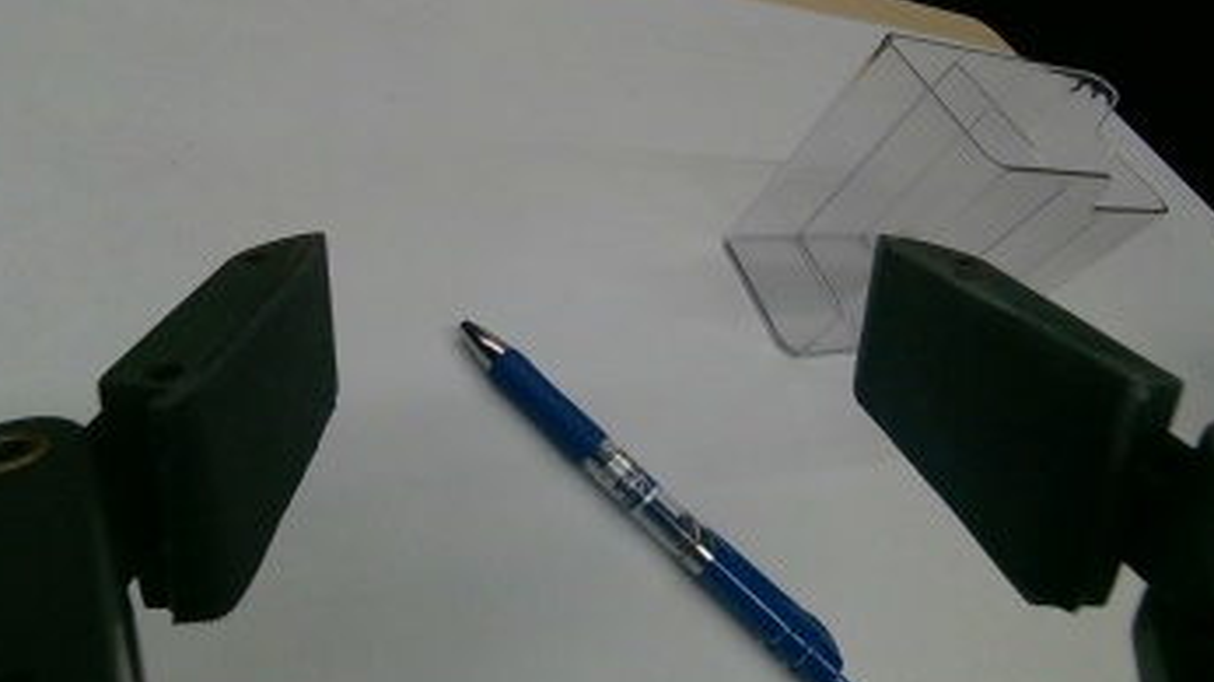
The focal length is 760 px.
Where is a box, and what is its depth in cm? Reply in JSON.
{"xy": [942, 187], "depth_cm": 23.2}
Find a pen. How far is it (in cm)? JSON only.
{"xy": [648, 498], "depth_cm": 21.2}
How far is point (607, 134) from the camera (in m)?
0.328
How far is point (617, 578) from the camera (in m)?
0.205
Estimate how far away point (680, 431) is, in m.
0.243
